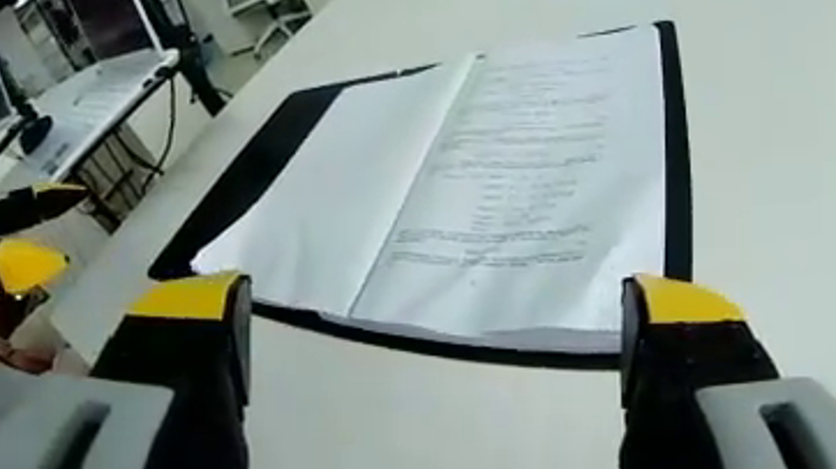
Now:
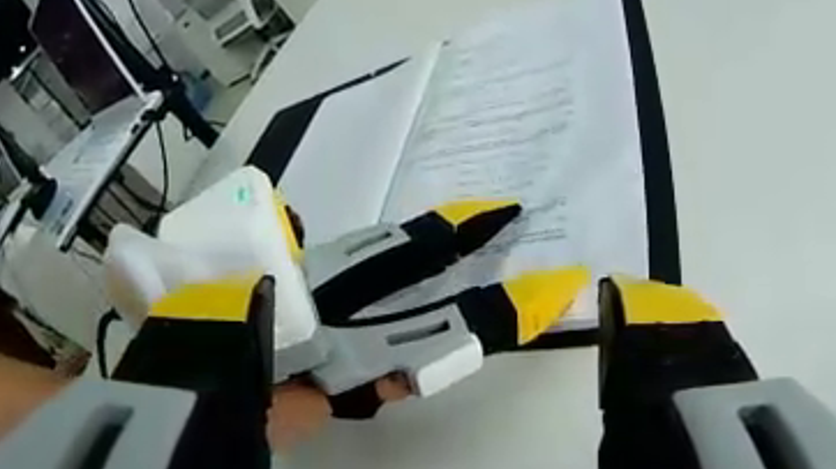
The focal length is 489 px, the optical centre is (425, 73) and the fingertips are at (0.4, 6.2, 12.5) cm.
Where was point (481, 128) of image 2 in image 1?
[510, 146]
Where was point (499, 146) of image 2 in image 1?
[527, 167]
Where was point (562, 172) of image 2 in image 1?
[586, 200]
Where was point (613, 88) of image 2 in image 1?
[644, 130]
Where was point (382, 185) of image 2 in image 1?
[402, 185]
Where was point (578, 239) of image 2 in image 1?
[596, 263]
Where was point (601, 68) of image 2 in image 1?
[635, 109]
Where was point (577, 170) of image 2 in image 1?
[601, 200]
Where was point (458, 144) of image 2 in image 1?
[485, 158]
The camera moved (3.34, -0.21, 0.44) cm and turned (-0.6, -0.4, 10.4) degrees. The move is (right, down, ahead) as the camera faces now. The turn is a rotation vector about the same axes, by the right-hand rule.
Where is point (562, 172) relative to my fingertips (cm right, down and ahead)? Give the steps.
Match in image 1: (586, 200)
Lens distortion: too large to triangulate
Depth ≈ 27.3 cm
Right of the camera ≈ 8.0 cm
Down from the camera ≈ 5.8 cm
From the fingertips = (right, down, depth) - fingertips = (8.0, 5.8, 27.3) - (0.4, 6.2, 12.5) = (7.6, -0.4, 14.8) cm
Between the fingers? no
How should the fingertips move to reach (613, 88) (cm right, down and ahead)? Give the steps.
Match in image 1: (644, 130)
Lens distortion: too large to triangulate
Depth ≈ 30.2 cm
Right of the camera ≈ 12.2 cm
Down from the camera ≈ 1.0 cm
From the fingertips = (right, down, depth) - fingertips = (12.2, 1.0, 30.2) - (0.4, 6.2, 12.5) = (11.8, -5.2, 17.7) cm
Between the fingers? no
